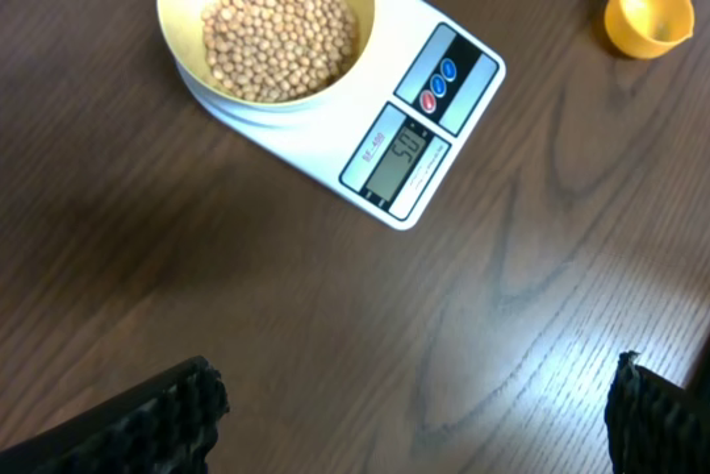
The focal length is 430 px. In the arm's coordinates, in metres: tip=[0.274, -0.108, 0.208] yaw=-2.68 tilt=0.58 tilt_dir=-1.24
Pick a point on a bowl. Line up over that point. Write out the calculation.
Bowl: at (268, 79)
Spot straight below the gripper: (390, 319)
Offset right in the picture: about -0.080 m
Offset up in the picture: about 0.149 m
Picture right, in the arm's axes = (cos(yaw), sin(yaw)) = (cos(-2.68), sin(-2.68)) = (-0.895, -0.445)
Picture up, in the arm's axes = (-sin(yaw), cos(yaw)) = (0.445, -0.895)
Move = offset right * picture right + offset up * picture up = -0.080 * (-0.895, -0.445) + 0.149 * (0.445, -0.895) = (0.138, -0.098) m
Goal = tip + move = (0.274, -0.108) + (0.138, -0.098) = (0.412, -0.206) m
Distance to move = sqrt(0.138^2 + (-0.098)^2) = 0.169 m
Lined up to begin with (within 0.02 m)? 0.169 >= 0.02, so no
